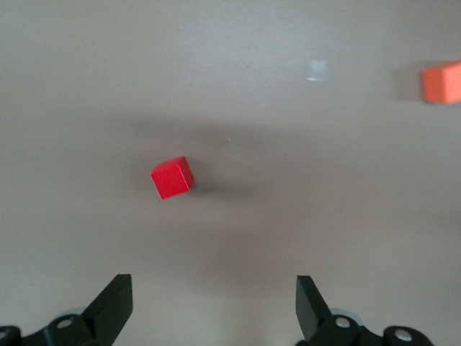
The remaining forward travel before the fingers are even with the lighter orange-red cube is twenty-five centimetres.
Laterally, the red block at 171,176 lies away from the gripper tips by eight centimetres to the left.
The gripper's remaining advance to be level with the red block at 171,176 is twenty-seven centimetres.
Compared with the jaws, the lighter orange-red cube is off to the right.
